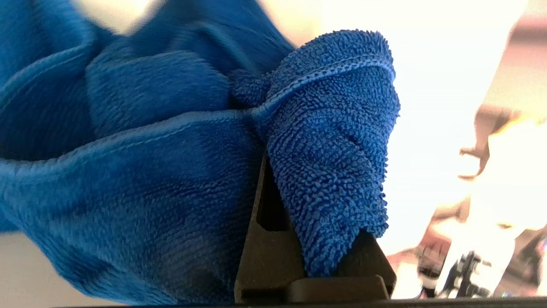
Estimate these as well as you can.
Where along the depth axis is pixel column 437, row 177, counting from the camera?
a: 48 mm
b: 401 mm
c: 97 mm
d: 197 mm
b
